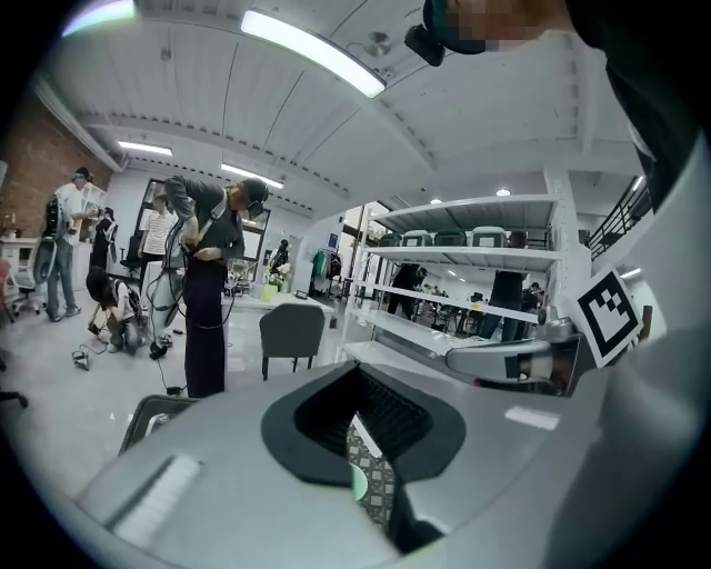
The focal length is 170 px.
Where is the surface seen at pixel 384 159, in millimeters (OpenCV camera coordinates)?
(454, -1862, 2194)

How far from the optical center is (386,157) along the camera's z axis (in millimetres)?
2138

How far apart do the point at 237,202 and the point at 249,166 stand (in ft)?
9.915

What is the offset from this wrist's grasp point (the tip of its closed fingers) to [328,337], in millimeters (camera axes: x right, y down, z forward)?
(-459, 886, 2621)

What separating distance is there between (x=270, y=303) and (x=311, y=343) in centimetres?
39.5

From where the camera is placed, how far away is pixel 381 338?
7.947 feet

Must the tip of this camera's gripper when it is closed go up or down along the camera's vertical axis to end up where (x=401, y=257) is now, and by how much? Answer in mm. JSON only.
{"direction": "up", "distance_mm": 362}

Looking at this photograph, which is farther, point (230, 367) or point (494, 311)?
point (230, 367)

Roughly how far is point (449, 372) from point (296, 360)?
168.6cm

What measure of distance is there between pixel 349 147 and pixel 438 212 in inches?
65.16

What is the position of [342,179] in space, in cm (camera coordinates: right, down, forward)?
(-23.8, -199.2, 295.3)

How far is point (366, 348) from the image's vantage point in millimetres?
2114

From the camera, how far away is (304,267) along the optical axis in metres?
4.568

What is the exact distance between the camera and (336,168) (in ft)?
8.580

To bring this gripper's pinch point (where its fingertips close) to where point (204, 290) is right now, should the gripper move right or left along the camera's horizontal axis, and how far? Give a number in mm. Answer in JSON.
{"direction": "left", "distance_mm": 811}

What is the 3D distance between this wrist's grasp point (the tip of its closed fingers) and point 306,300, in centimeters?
144.4

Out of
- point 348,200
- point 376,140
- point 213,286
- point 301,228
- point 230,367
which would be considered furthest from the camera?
point 301,228

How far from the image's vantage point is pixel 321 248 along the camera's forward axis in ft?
17.178

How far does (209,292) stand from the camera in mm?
742

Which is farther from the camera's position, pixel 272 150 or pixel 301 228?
pixel 301 228

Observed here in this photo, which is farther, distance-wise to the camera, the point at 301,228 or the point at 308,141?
the point at 301,228

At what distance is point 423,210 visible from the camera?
153.6 centimetres

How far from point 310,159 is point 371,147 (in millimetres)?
1106

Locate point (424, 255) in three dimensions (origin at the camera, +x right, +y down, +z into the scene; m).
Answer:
(0.711, -0.273, 1.620)

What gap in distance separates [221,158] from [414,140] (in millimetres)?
3469

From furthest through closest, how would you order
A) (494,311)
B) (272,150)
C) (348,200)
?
(348,200) > (272,150) > (494,311)

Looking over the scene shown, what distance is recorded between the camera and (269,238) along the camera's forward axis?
13.181ft
